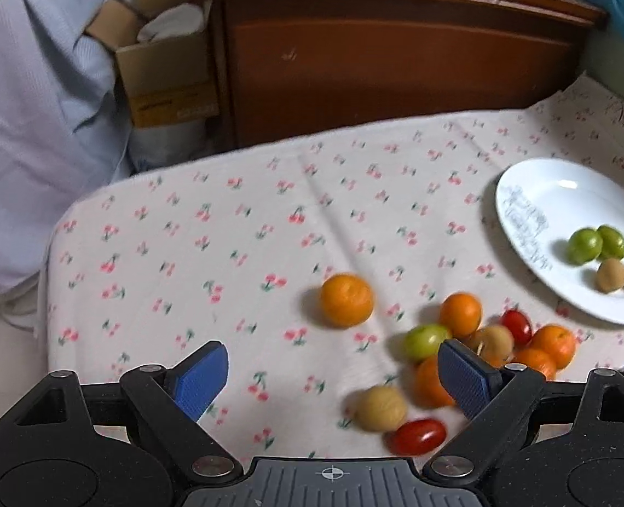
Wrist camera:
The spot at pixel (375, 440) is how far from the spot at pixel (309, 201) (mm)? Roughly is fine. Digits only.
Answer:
198
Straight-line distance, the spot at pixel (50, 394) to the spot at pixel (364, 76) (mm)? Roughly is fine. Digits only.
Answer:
424
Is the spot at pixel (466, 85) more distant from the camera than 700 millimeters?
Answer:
no
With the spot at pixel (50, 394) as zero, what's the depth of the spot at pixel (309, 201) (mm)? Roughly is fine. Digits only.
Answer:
259
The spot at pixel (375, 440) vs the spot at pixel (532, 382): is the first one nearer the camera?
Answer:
no
